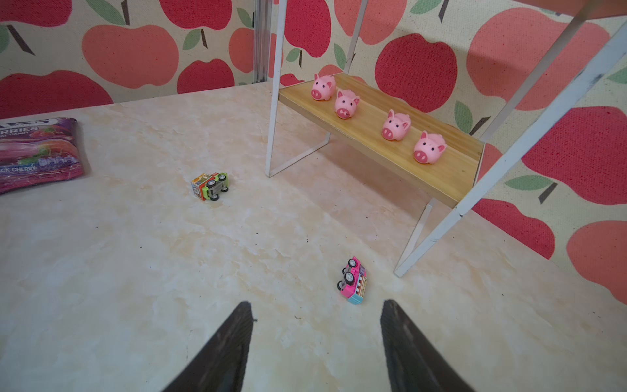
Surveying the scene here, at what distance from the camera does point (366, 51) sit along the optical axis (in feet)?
1.84

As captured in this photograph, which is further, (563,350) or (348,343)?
(563,350)

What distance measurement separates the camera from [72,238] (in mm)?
281

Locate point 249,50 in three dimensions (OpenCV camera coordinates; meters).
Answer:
(-0.221, -0.434, 0.735)

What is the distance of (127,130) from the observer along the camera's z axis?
443 millimetres

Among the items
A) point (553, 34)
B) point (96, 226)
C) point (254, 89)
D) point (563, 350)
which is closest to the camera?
point (96, 226)

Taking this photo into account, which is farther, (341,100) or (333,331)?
(341,100)

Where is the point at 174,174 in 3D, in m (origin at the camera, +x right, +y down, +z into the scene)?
(-0.252, -0.024, 0.392)

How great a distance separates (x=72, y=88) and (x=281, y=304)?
2.055 feet

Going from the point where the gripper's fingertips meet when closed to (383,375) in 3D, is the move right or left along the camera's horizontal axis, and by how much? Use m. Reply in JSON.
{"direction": "right", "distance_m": 0.078}

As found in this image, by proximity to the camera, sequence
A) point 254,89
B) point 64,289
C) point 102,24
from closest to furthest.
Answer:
point 64,289 → point 102,24 → point 254,89

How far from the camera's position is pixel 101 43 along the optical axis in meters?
0.47

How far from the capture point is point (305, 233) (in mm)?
366

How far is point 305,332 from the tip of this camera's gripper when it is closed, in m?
0.20

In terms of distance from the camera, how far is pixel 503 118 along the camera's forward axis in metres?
0.34

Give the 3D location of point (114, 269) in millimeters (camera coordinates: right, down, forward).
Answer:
(-245, 91, 268)

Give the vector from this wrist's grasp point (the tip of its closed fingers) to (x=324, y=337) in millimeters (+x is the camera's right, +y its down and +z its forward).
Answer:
(12, 118, 171)

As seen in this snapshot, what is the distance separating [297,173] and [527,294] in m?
0.46

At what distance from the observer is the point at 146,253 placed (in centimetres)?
28.9

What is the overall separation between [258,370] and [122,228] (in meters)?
0.25

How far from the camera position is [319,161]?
51.4 cm

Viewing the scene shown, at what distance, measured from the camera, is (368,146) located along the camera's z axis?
28.2cm

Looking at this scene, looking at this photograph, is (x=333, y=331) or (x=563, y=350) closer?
(x=333, y=331)

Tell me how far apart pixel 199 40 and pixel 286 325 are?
700mm

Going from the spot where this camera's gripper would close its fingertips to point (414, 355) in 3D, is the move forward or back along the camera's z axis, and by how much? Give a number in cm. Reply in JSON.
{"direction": "back", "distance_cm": 2.2}

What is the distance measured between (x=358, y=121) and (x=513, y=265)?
0.40 m

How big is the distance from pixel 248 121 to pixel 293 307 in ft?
1.46
